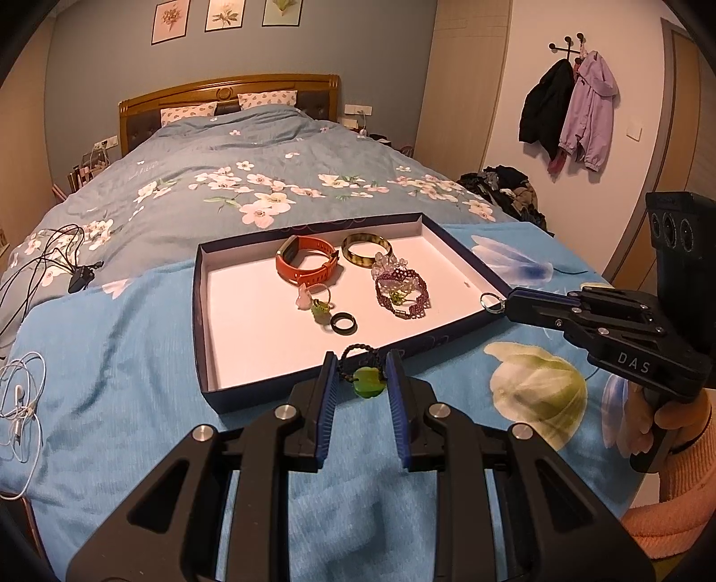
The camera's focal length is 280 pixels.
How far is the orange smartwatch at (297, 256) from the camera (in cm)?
29.4
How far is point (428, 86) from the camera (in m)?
2.014
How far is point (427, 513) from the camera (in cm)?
12.6
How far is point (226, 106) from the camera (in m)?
1.488
